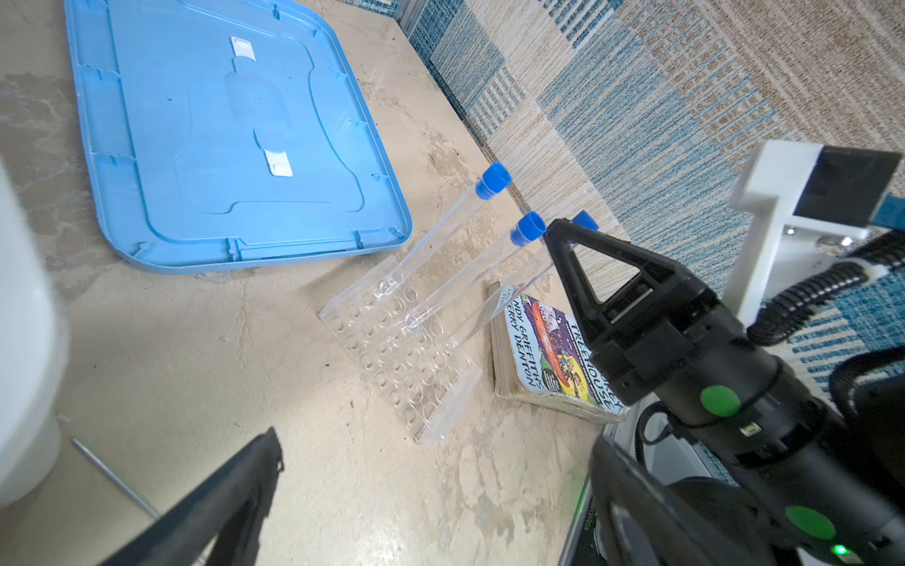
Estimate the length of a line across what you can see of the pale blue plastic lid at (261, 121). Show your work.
Physical span ≈ 26.4 cm
Edge pixels: (83, 142), (367, 109)
Span in the image = sqrt((367 - 83)^2 + (142 - 109)^2) = 286 px
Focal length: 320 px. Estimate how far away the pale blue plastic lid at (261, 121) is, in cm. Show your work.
Depth = focal length * physical span / span in the image = 320 * 26.4 / 286 = 29.5 cm
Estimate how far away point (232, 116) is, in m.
0.289
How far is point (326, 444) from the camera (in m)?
0.227
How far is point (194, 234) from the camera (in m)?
0.230
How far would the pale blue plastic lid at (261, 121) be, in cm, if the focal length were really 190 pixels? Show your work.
Depth = focal length * physical span / span in the image = 190 * 26.4 / 286 = 17.5 cm
